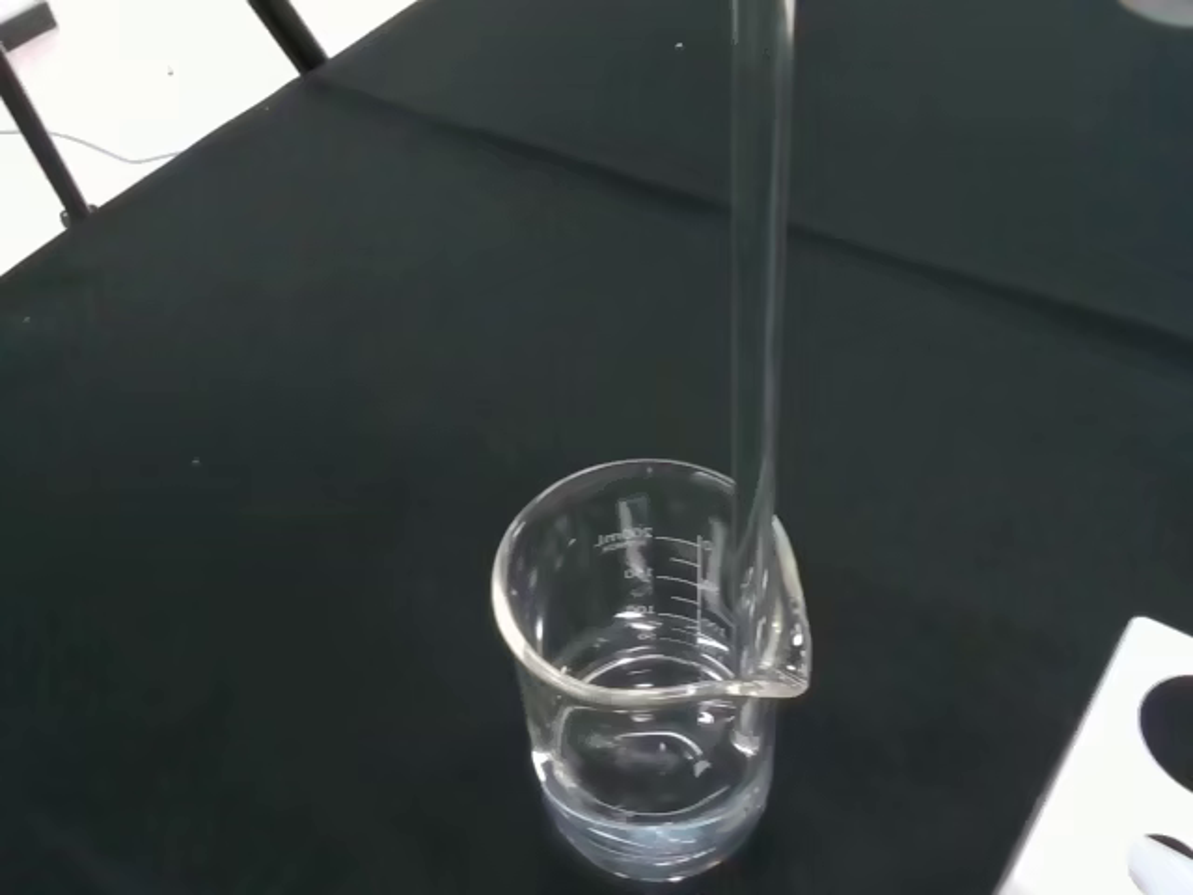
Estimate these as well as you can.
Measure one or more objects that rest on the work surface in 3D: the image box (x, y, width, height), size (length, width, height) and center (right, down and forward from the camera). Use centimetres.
clear glass beaker: [492, 461, 319, 419], [6.4, 6.4, 9.5], [1.3, 6.0, 28.5] cm

